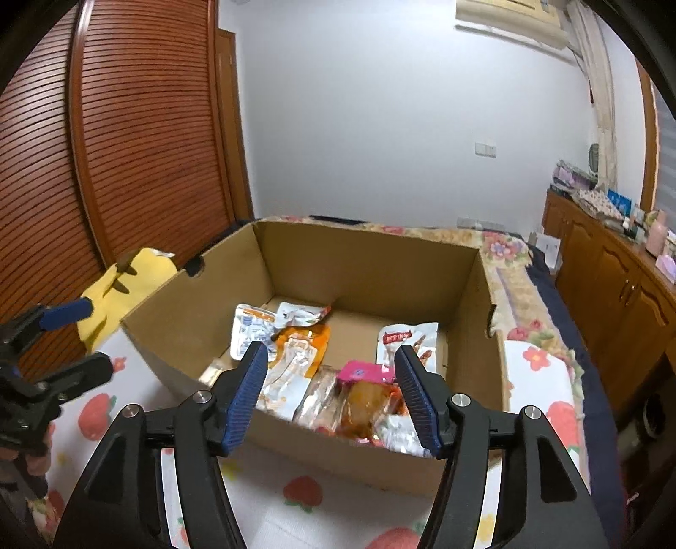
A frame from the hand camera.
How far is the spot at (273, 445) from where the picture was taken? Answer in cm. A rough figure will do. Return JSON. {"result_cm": 17}
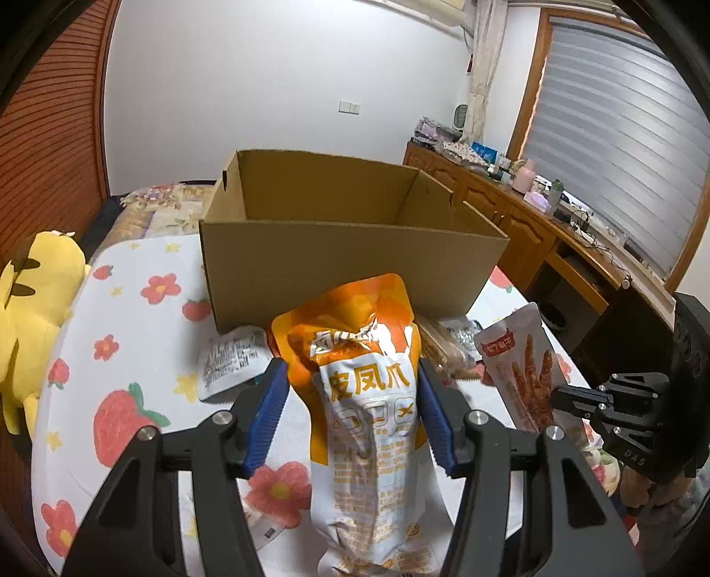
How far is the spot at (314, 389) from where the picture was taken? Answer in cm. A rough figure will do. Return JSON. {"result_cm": 11}
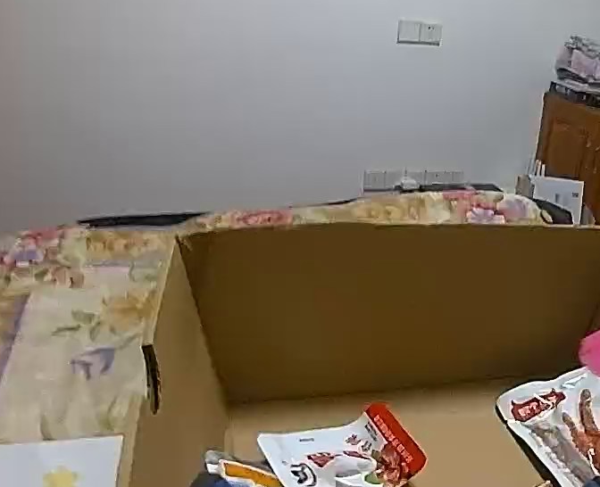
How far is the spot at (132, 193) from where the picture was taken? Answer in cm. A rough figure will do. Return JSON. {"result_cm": 203}
